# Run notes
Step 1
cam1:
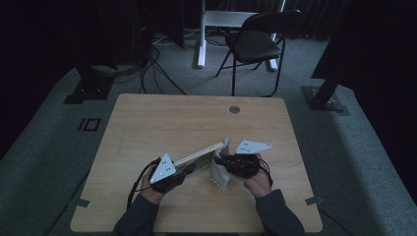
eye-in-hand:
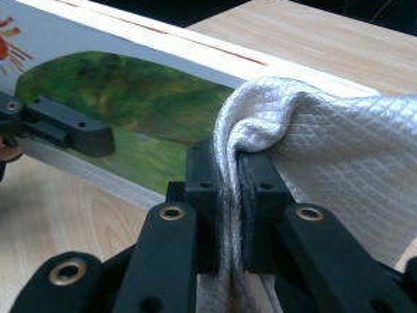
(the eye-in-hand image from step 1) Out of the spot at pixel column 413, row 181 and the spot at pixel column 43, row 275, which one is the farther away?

The spot at pixel column 413, row 181.

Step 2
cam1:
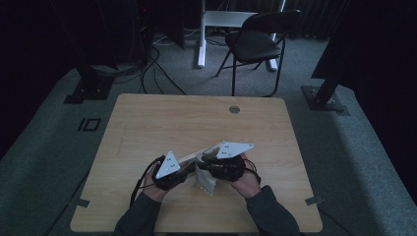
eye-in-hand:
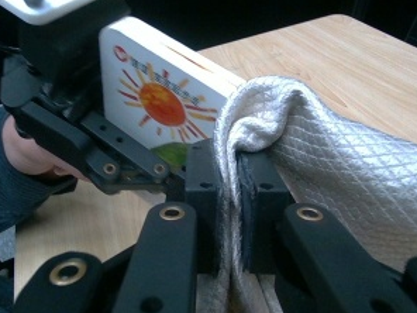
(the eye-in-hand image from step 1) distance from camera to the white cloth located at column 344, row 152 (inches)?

Around 3.6 in.

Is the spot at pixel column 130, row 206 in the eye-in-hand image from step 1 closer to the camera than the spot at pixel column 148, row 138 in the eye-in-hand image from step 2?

No.

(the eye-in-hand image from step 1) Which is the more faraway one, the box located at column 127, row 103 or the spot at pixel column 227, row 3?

The spot at pixel column 227, row 3.

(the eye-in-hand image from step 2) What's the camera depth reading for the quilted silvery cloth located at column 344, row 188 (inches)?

Around 3.6 in.

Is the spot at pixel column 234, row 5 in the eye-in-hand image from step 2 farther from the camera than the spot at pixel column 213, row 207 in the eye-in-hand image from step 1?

Yes.

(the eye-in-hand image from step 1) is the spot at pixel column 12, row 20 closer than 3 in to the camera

No.

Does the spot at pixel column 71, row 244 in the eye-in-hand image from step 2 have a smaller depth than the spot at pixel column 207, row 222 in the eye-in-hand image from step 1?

No.

